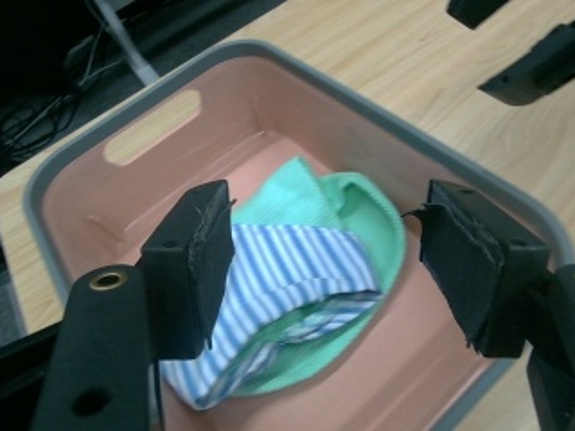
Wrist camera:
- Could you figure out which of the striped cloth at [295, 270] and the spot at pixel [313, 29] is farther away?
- the spot at pixel [313, 29]
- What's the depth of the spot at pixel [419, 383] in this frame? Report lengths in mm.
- 218 mm
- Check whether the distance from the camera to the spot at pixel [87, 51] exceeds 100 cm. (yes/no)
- yes
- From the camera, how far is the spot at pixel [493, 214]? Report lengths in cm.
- 8.7 cm
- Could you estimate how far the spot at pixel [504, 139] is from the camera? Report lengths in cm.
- 29.7 cm
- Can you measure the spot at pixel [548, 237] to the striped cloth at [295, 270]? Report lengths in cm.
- 13.9 cm
